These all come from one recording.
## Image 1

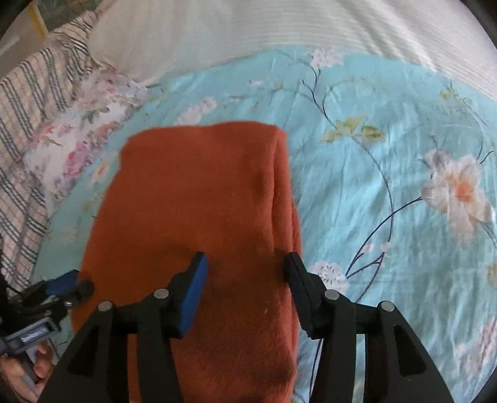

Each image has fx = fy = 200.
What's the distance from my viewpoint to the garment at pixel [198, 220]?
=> 14.3 centimetres.
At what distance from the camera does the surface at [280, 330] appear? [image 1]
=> 9.1 centimetres.
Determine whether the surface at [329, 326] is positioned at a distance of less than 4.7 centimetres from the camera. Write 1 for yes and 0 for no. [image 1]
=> 0
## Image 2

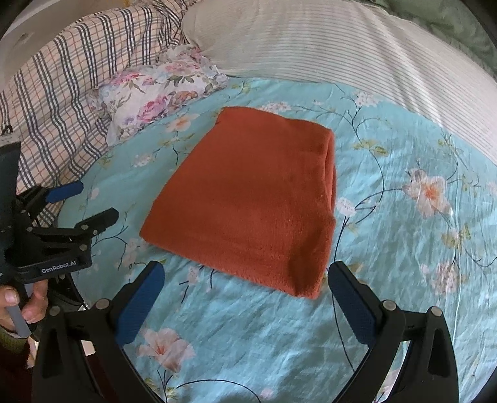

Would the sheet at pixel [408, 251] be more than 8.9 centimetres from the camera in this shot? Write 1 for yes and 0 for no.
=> 1
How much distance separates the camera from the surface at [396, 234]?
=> 20.8 centimetres.
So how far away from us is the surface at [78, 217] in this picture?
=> 30.8 centimetres.
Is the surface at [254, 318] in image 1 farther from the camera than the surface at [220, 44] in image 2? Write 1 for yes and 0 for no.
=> 0
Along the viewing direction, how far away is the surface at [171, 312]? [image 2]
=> 18.5 centimetres.
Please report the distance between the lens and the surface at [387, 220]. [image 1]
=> 14.1 centimetres.
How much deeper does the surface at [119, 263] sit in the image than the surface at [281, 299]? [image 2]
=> 4.1 centimetres.
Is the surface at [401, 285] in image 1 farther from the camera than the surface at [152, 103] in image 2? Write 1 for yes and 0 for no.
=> 0
